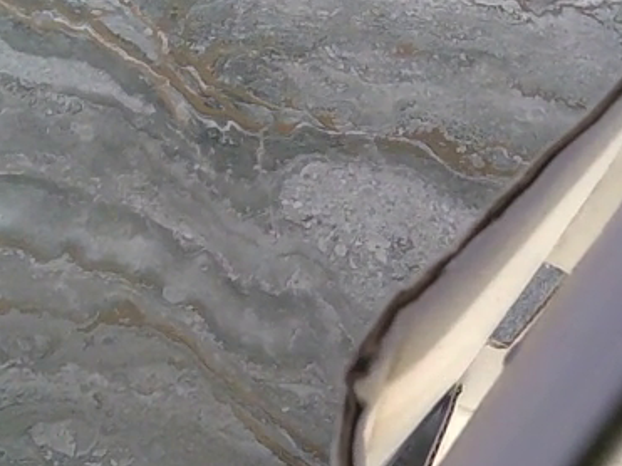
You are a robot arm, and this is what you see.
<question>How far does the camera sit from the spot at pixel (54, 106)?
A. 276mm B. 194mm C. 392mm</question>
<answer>B.</answer>
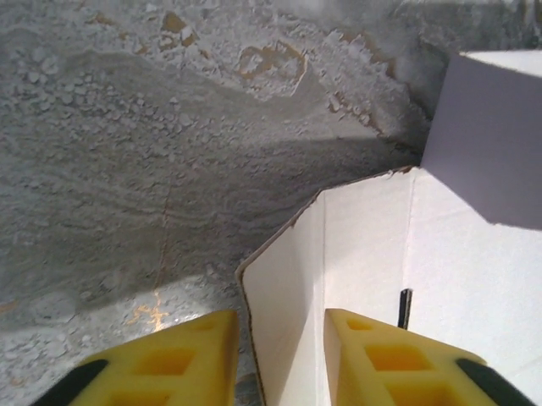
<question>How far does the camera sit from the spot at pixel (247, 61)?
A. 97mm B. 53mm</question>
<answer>A.</answer>
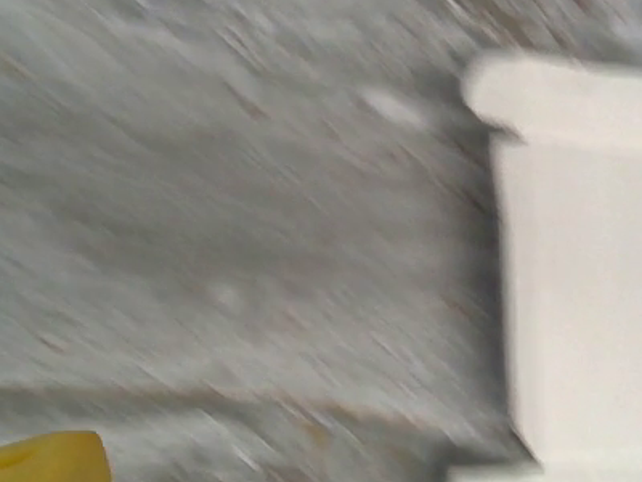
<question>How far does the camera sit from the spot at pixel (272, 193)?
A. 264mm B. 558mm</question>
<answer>A.</answer>
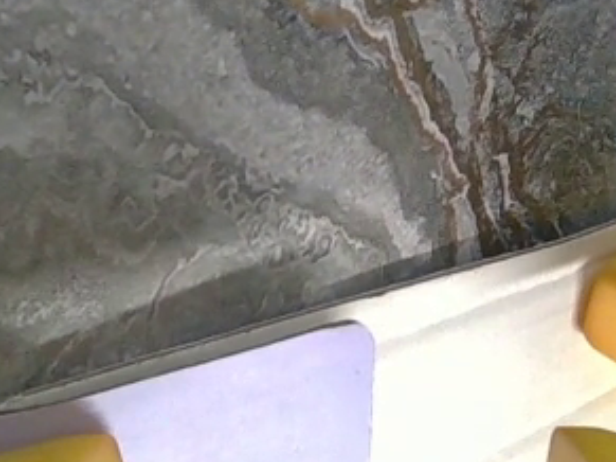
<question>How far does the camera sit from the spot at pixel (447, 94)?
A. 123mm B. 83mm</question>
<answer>A.</answer>
